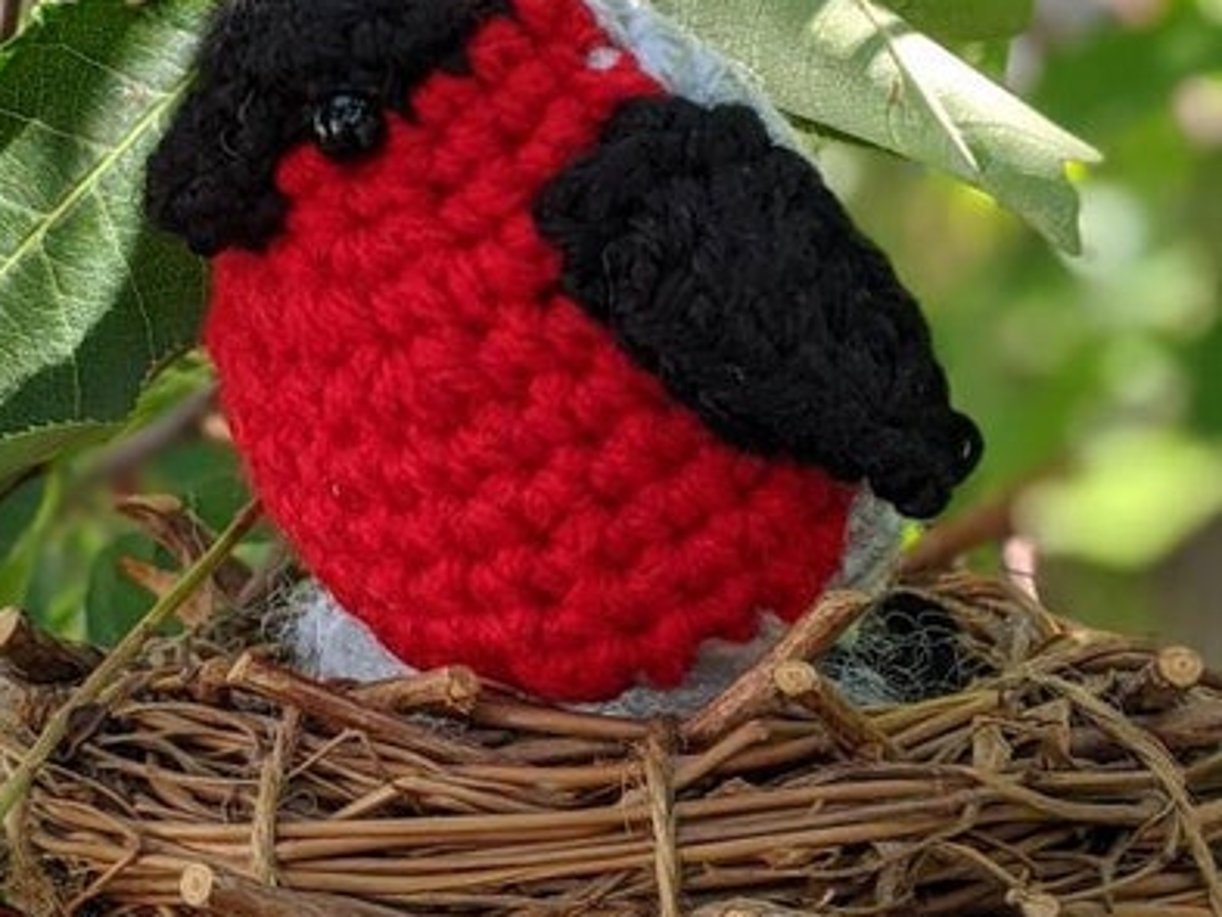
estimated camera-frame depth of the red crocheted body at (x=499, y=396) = 313 millimetres.
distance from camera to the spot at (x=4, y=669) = 331 millimetres.
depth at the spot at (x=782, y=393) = 309 millimetres.
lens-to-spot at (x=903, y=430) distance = 312 millimetres.
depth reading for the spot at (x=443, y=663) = 320 millimetres.
